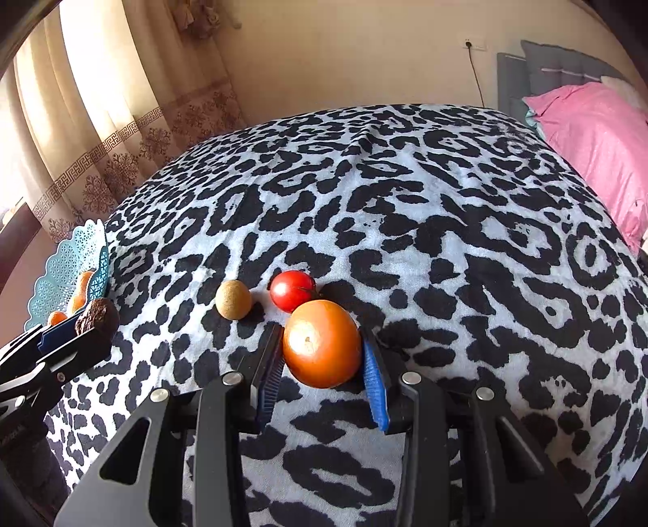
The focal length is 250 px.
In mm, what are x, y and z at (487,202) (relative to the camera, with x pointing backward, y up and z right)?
(-176, 57, 144)

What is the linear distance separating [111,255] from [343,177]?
343mm

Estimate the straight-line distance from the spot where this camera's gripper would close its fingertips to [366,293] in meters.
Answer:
0.043

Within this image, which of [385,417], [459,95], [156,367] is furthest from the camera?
[459,95]

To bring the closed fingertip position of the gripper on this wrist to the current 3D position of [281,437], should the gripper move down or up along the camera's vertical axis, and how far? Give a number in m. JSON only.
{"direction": "down", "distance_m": 0.055}

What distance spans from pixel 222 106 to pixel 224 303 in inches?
63.87

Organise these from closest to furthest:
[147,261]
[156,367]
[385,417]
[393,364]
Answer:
[385,417], [393,364], [156,367], [147,261]

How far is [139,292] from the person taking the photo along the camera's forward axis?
21.0cm

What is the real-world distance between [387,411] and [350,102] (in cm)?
163.6

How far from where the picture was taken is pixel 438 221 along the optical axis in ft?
0.583

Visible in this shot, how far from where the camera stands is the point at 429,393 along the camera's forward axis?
6.9cm

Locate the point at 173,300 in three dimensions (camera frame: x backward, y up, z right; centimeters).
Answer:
(-19.2, -2.9, -13.2)

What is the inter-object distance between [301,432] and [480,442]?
9.3 centimetres

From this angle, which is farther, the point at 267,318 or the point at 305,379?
the point at 267,318

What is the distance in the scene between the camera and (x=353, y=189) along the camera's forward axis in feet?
0.723

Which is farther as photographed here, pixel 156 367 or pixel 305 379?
pixel 156 367

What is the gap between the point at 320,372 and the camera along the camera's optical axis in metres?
0.098

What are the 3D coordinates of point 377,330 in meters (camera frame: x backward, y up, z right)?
(-0.140, -0.037, 0.032)

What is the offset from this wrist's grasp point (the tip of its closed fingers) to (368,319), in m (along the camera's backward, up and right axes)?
(-0.016, 0.005, 0.027)

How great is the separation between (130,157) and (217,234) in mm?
815

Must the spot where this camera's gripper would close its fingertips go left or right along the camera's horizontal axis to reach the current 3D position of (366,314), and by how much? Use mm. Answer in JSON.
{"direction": "right", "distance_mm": 26}

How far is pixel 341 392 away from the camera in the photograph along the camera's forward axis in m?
0.122

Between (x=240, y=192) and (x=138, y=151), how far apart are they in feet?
2.753

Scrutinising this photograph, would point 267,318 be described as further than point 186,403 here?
Yes

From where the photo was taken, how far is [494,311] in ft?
0.408

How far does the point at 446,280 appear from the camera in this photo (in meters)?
0.146

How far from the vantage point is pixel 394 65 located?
105.5 centimetres
